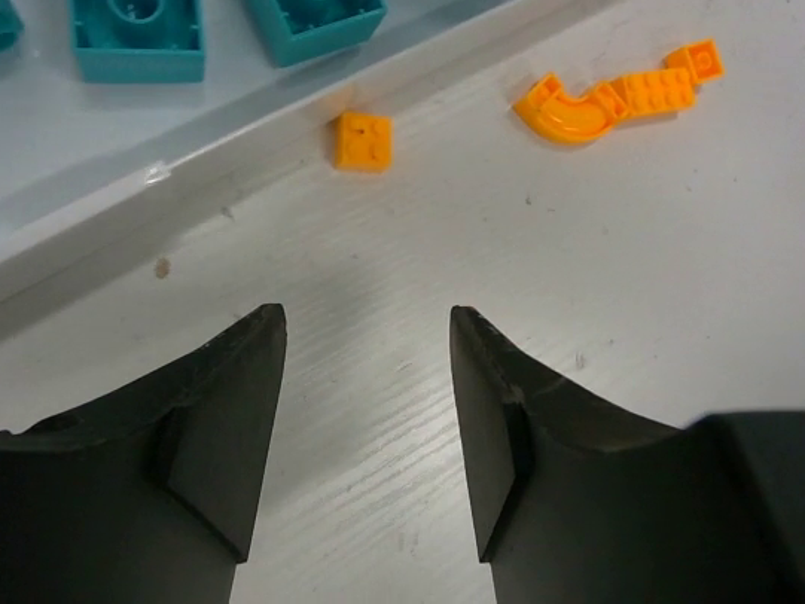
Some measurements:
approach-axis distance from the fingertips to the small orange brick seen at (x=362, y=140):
6.1 cm
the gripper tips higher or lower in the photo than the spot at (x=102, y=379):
higher
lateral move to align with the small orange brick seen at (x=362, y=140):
left: 0.5 cm
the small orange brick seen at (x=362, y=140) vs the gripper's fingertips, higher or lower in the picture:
higher
